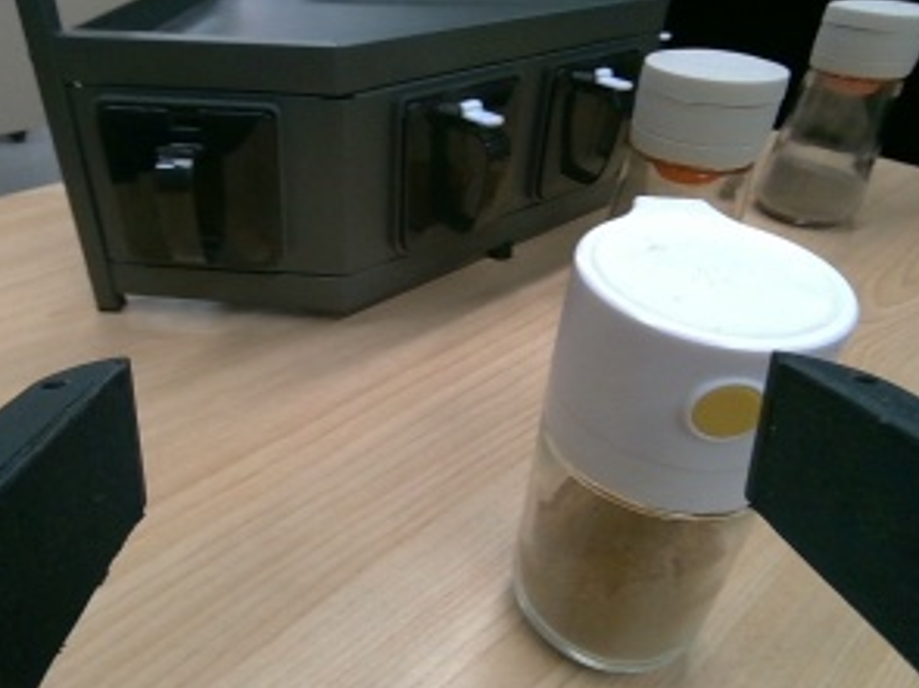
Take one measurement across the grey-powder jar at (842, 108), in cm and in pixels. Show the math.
Physical span ≈ 5.1 cm
Opposite edges: (801, 92), (880, 123)
Apparent span = √((880 − 801)² + (123 − 92)²) = 85 px
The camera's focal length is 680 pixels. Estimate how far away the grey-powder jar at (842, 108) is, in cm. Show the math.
Depth = focal length × physical span ÷ apparent span = 680 × 5.1 ÷ 85 = 40.8 cm
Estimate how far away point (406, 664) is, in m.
0.195
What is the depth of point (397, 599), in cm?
21.3
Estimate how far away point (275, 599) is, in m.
0.212
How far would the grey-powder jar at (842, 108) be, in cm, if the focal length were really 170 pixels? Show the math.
Depth = focal length × physical span ÷ apparent span = 170 × 5.1 ÷ 85 = 10.2 cm
